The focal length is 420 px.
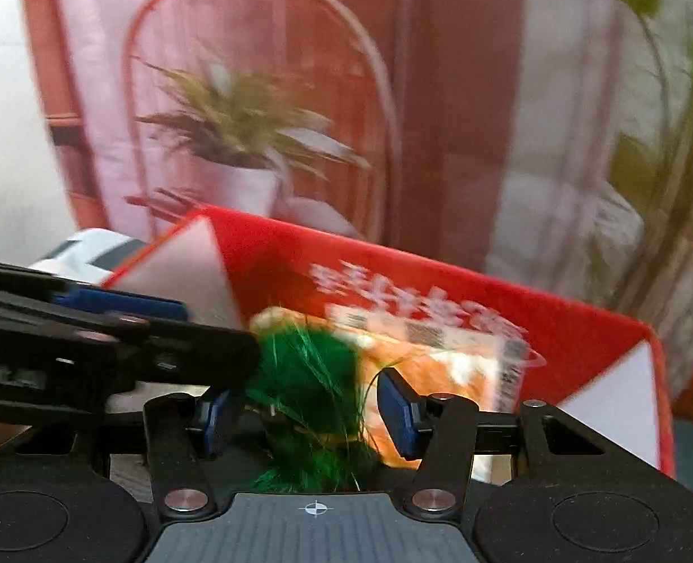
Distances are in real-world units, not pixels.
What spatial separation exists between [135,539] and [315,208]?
0.47 m

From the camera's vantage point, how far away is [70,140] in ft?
2.16

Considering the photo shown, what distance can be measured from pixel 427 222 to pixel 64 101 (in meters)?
0.68

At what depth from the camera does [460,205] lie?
41.6 centimetres

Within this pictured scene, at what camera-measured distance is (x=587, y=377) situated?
0.23m

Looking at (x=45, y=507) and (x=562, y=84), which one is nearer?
(x=45, y=507)

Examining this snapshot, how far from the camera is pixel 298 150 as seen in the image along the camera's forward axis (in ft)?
1.52

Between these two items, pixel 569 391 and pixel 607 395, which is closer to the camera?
pixel 607 395

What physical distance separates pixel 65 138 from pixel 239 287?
648 mm

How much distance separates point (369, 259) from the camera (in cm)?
25.4

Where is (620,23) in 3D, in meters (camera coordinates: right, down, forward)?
(0.228, -0.206, 0.240)

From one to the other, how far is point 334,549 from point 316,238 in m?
0.22

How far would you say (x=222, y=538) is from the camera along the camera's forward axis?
0.05 meters

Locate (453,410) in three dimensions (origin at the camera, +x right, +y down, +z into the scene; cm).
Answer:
(2.4, 2.9, 9.1)

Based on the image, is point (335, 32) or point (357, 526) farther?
point (335, 32)

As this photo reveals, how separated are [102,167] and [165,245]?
1.768 feet

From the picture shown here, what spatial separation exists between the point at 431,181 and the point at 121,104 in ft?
1.58

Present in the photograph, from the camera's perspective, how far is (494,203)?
1.299ft

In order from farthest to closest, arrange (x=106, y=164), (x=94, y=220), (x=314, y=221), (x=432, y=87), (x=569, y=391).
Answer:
(x=94, y=220) → (x=106, y=164) → (x=314, y=221) → (x=432, y=87) → (x=569, y=391)

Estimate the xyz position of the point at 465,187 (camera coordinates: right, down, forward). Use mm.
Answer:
(119, -92, 401)

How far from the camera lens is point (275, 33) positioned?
0.38 metres

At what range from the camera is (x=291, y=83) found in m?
0.41

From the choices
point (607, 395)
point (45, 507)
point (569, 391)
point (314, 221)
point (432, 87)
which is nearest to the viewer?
point (45, 507)
